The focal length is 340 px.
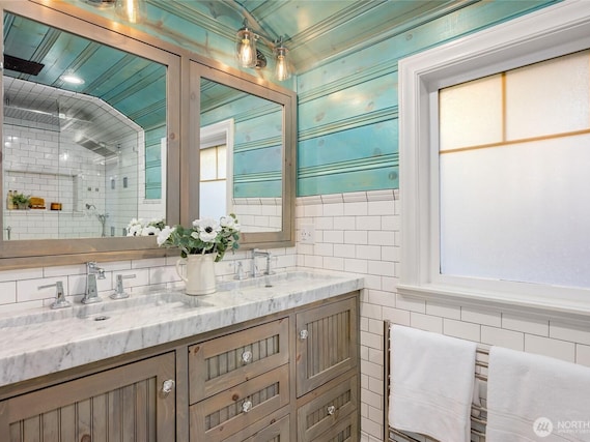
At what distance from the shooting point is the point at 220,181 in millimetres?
1930

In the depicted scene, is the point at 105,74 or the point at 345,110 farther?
the point at 345,110

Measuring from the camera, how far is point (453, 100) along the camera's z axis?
1.74m

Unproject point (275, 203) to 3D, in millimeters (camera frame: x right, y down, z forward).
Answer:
(-125, -112, 2196)

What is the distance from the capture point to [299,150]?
7.53 ft

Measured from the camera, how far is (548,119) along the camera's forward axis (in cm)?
147

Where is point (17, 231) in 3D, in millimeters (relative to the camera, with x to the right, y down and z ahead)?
(-1014, 38, 1263)

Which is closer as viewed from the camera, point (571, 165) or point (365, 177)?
point (571, 165)

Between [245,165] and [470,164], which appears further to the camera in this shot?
[245,165]

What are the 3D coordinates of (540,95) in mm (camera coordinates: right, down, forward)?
(1063, -542, 1484)

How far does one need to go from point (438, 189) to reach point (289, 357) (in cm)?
111

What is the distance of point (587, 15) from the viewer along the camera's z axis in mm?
1274

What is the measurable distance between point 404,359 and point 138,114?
1.72m

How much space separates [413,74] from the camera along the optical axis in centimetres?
173

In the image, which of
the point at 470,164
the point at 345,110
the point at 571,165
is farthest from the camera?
the point at 345,110

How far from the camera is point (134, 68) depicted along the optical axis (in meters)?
1.58

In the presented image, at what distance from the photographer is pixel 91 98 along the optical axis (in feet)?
4.84

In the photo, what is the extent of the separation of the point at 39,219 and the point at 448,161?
6.02 feet

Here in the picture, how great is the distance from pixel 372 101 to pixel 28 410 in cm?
190

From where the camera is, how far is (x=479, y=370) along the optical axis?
157 centimetres

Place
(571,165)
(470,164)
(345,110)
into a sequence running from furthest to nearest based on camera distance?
(345,110)
(470,164)
(571,165)

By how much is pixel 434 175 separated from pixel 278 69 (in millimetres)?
1063

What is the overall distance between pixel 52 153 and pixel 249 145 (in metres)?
1.02
